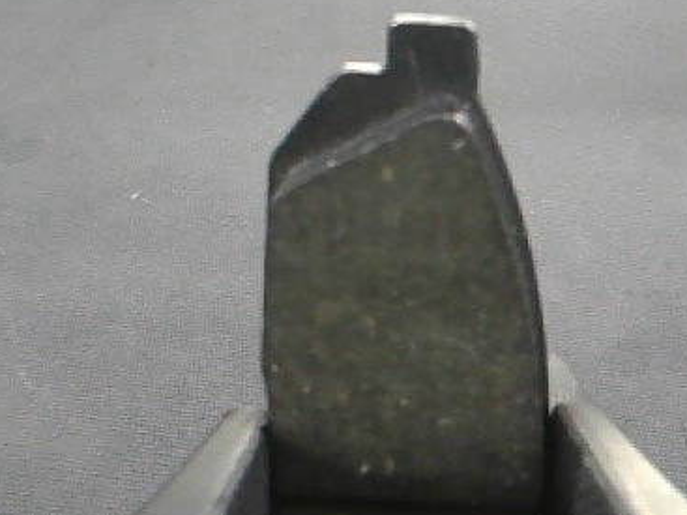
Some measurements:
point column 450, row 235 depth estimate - 5.0 inches.
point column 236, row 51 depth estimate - 28.6 inches.
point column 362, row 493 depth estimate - 5.4 inches.
